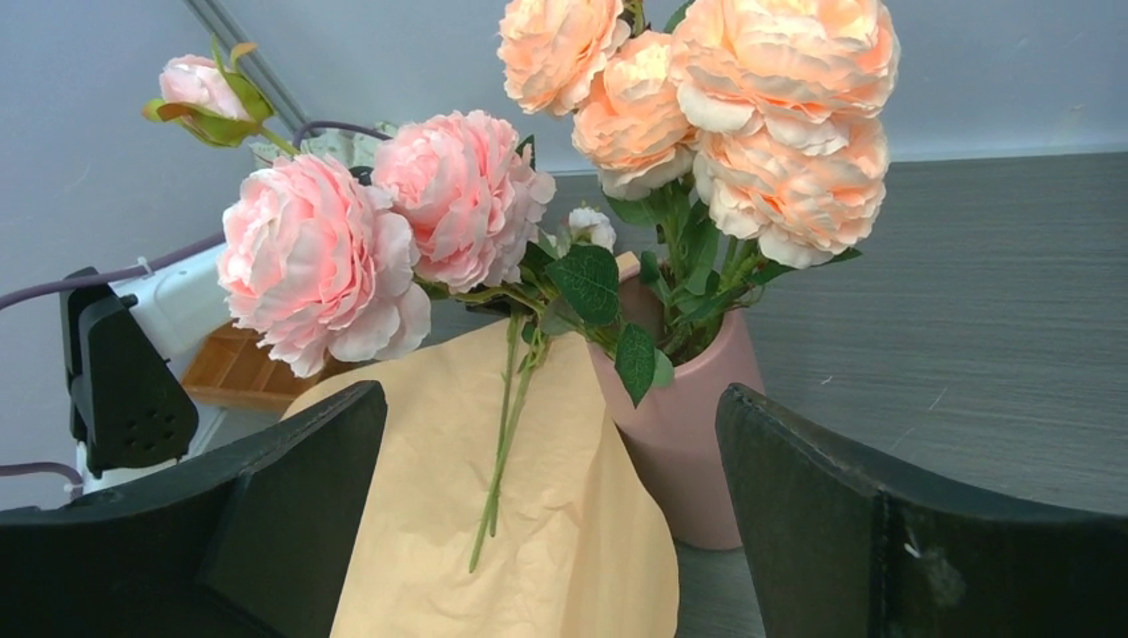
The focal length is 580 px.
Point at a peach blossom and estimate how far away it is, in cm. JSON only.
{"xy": [562, 33], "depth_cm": 24.8}
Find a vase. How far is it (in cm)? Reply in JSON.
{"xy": [668, 428], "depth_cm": 33.7}
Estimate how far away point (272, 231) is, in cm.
17.0
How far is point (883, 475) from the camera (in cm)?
8.5
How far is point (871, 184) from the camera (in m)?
0.214
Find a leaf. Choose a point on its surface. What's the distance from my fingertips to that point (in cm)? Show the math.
Where the fingertips would meet: at (545, 396), depth ≈ 14.9 cm
Leaf: at (636, 364), depth ≈ 29.8 cm
Forward = object depth - fingertip depth = 29.8 - 14.9 = 14.9 cm
Right of the fingertips ≈ 4.4 cm
Down from the fingertips ≈ 0.2 cm
Distance = sqrt(forward^2 + right^2 + down^2) = sqrt(14.9^2 + 4.4^2 + 0.2^2) = 15.5 cm
